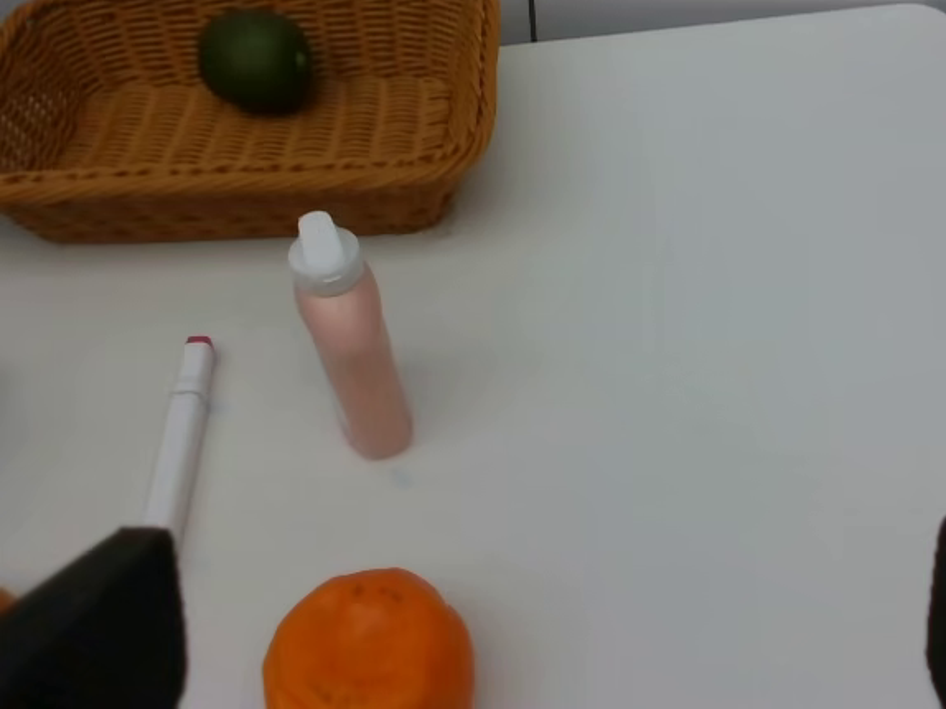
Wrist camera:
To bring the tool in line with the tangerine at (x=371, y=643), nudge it left.
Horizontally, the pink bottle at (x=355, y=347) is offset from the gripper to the left.
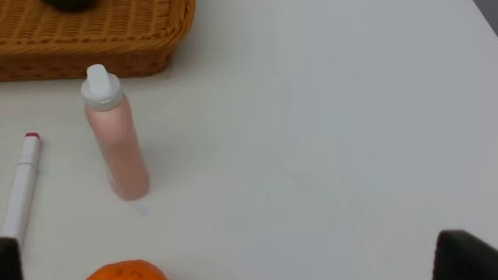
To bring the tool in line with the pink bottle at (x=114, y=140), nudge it left.
